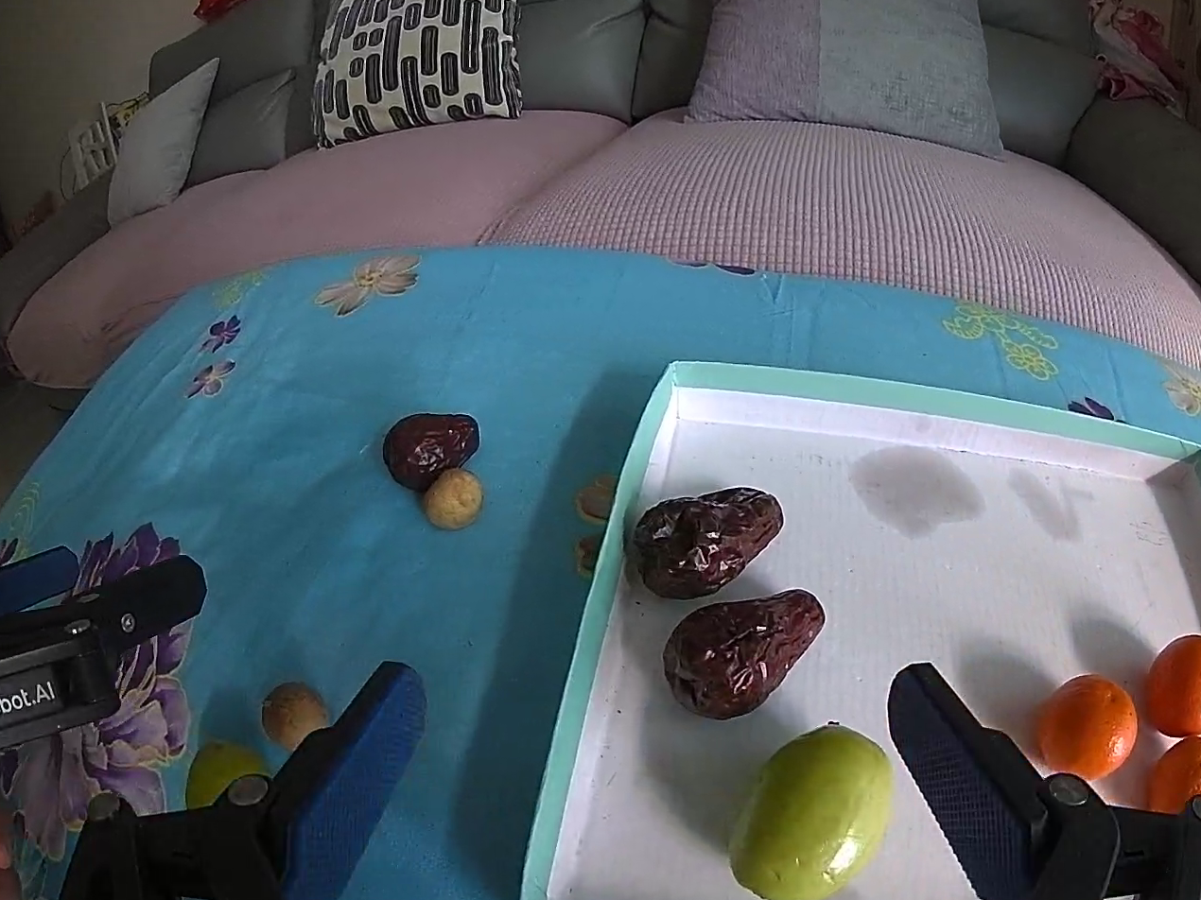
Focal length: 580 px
Would the left-right distance between the dark red wrinkled fruit at (731, 655) and the small round brown fruit at (453, 501) start shrinking if the dark red wrinkled fruit at (731, 655) rolled toward the left of the picture?
=> yes
In a mirror-image copy of this picture, where would the dark red wrinkled fruit at (731, 655) be relative to the small round brown fruit at (453, 501): left or right?
=> left
Split the photo with one vertical cut so the green mango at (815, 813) and the small tan fruit at (295, 711) land in different parts: is the small tan fruit at (295, 711) in the left or right part?
=> left
If the true camera distance of the green mango were mistakenly recorded as the distance of the small round brown fruit at (453, 501), would the recorded value for the small round brown fruit at (453, 501) be too low or too high?
=> too low
To make the green mango bump the small tan fruit at (295, 711) by a sideways shove, should the shove go leftward or rightward, as the camera sees it?
=> leftward
If this photo were rotated 180 degrees, which would then sit nearer the bottom edge, the small tan fruit at (295, 711) or the small round brown fruit at (453, 501)?
=> the small round brown fruit
